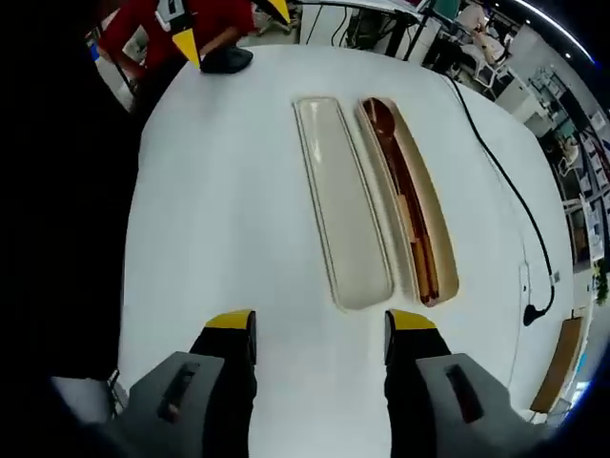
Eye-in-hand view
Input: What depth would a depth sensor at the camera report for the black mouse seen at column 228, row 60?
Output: 21.9 centimeters
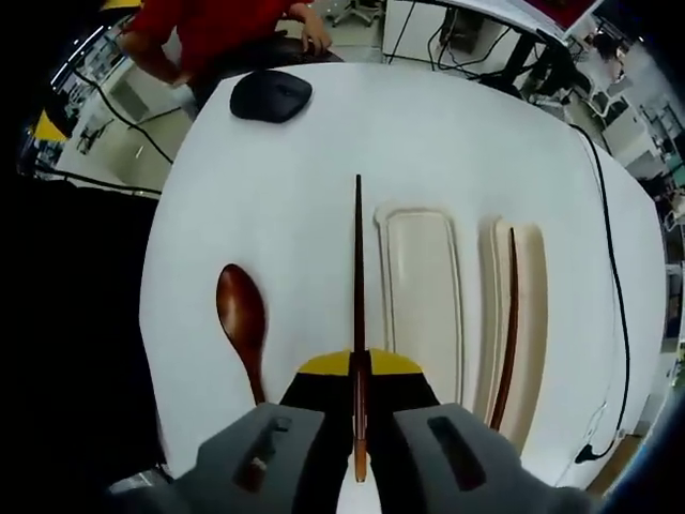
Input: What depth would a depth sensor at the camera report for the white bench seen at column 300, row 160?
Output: 17.6 centimeters
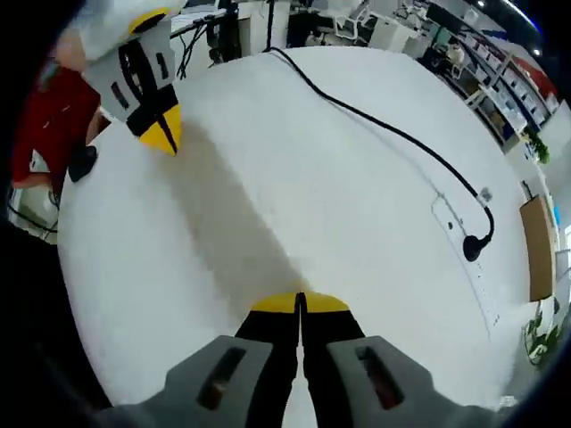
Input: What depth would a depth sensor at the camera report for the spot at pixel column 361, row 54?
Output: 46.0 centimeters
